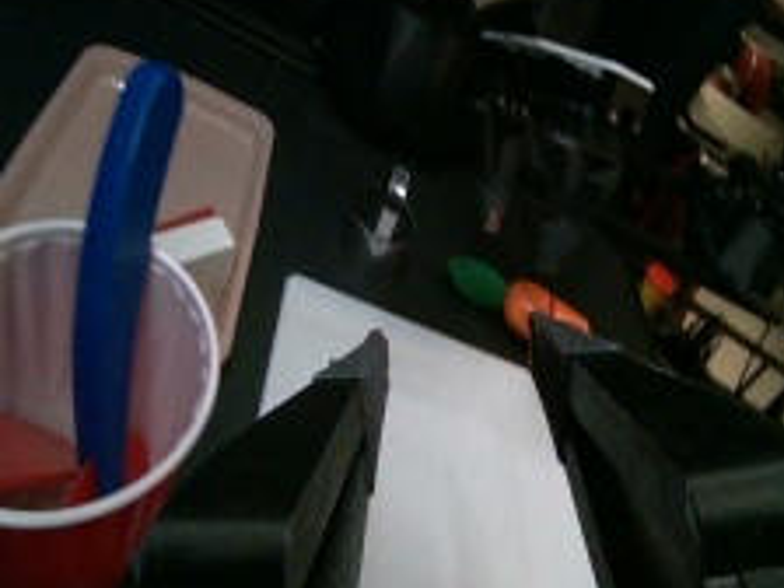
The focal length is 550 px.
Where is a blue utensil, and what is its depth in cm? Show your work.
Location: (127, 215)
Opposite edges: (77, 268), (146, 279)
Size in the image = √((146 - 77)² + (279 - 268)²) = 70 px
Real size ≈ 2.5 cm
Depth = focal length × real size / size in the image = 550 × 2.5 / 70 = 19.6 cm
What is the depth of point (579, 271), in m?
0.593
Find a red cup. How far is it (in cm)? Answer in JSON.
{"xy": [173, 383], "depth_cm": 23.3}
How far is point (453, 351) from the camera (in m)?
0.433
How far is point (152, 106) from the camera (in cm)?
20.6
